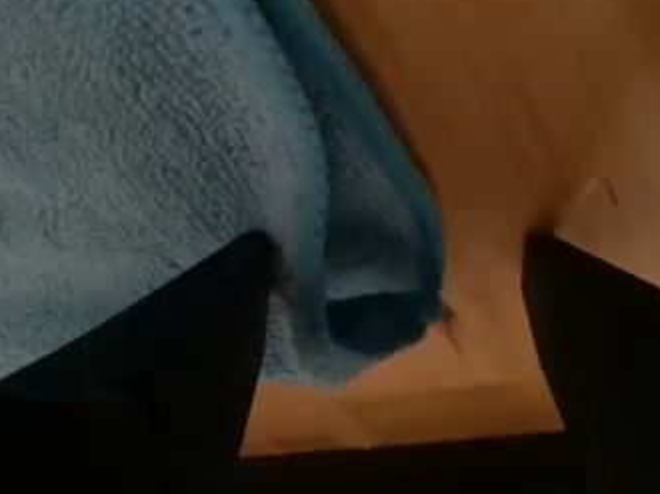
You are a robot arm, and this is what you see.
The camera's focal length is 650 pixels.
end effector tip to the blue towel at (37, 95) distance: 6.4 centimeters
